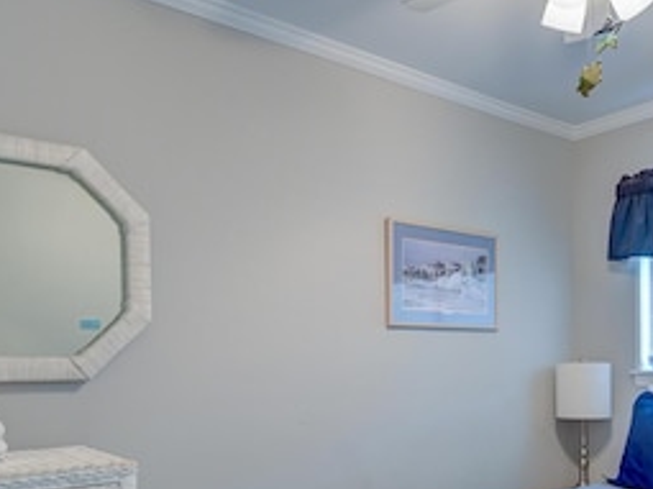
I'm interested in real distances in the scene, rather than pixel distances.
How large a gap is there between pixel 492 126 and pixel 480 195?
1.21 ft

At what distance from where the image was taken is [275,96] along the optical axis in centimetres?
289

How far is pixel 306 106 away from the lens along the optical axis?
297cm

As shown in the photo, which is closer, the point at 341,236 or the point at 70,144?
the point at 70,144

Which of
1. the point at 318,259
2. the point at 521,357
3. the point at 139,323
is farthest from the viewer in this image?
the point at 521,357

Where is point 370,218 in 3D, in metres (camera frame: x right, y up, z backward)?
(0.21, 0.09, -3.07)

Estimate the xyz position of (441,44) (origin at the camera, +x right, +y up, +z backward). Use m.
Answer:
(0.48, 0.78, -2.97)

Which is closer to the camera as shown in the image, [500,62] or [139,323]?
[139,323]

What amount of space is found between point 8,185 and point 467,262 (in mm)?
1897

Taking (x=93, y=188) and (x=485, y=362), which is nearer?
(x=93, y=188)

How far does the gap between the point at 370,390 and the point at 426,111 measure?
50.8 inches

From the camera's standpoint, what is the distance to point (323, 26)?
2.90 meters

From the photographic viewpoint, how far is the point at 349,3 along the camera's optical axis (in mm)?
2725

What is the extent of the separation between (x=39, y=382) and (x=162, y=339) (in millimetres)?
396

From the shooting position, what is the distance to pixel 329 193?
2.97m

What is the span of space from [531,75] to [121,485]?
239 centimetres

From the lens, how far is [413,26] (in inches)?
112

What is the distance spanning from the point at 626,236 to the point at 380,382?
1.48 metres

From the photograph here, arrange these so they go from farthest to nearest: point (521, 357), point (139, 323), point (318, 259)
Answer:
1. point (521, 357)
2. point (318, 259)
3. point (139, 323)

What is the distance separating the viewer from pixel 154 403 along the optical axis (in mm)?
2458

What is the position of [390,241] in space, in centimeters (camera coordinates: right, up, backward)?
(29, 0, -309)

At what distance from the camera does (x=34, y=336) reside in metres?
2.29

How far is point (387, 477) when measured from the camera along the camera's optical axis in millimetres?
2941
